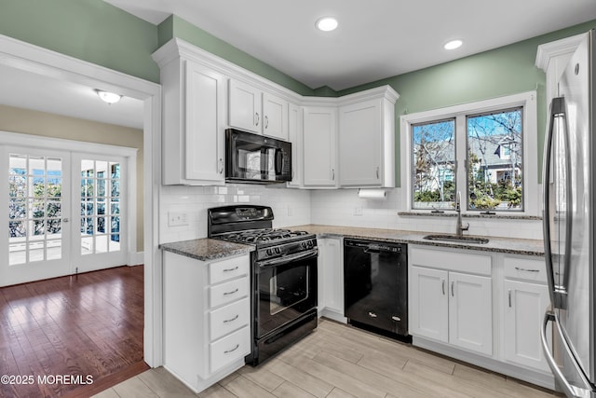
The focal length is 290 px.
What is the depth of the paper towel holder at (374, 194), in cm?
330.3
